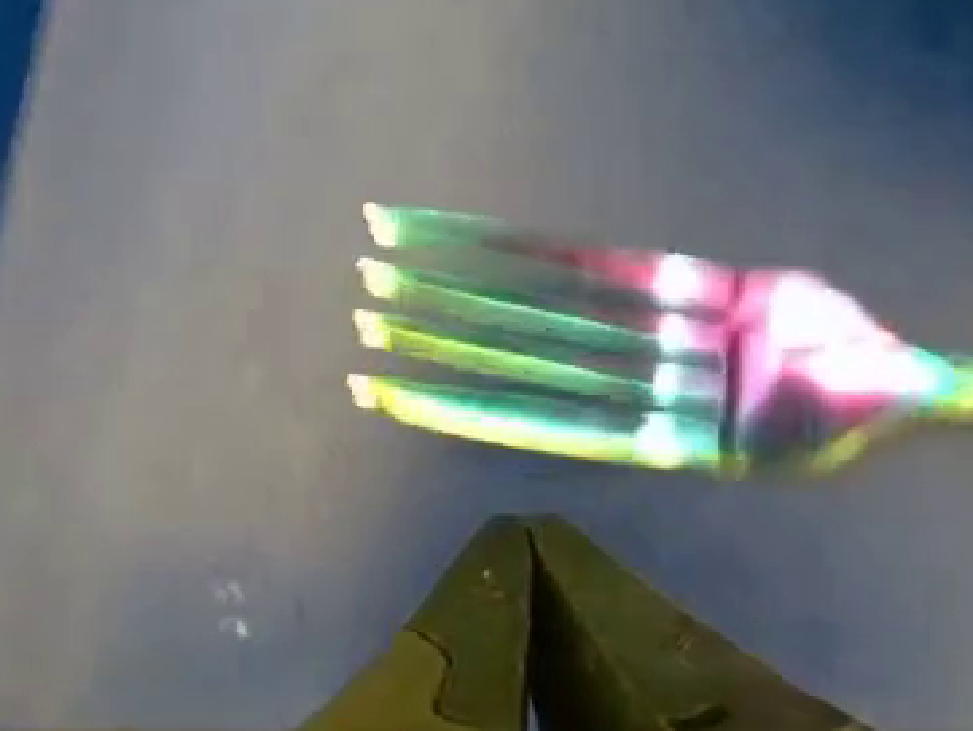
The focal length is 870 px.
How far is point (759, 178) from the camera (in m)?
0.110
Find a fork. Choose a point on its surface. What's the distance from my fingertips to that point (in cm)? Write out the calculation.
Where the fingertips would meet: pixel (526, 567), depth ≈ 11.0 cm
Fork: pixel (662, 361), depth ≈ 10.9 cm
Forward = object depth - fingertip depth = 10.9 - 11.0 = -0.1 cm
Right of the fingertips ≈ 1.7 cm
Down from the fingertips ≈ -2.6 cm
Total distance = √(forward² + right² + down²) = √((-0.1)² + 1.7² + (-2.6)²) = 3.1 cm
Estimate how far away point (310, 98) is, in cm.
11.3
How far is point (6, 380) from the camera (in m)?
0.113
